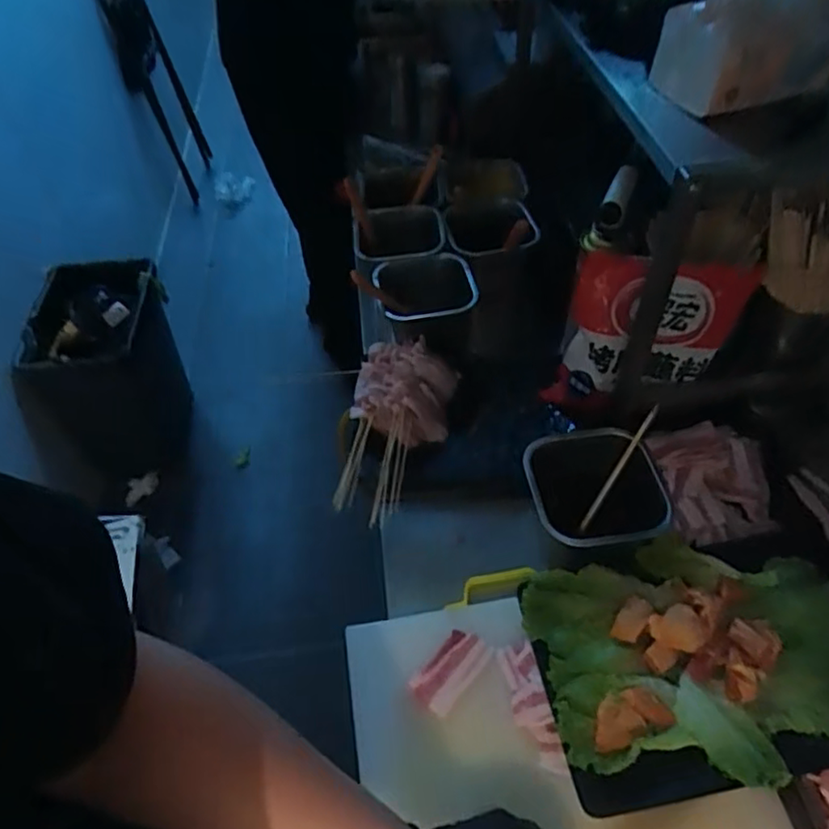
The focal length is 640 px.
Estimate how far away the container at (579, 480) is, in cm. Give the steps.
Edge pixels: (529, 488), (666, 488)
True span ~ 14.4 cm
Span in the image = 666 - 529 = 137 px
Depth = focal length * true span / span in the image = 640 * 14.4 / 137 = 67.3 cm
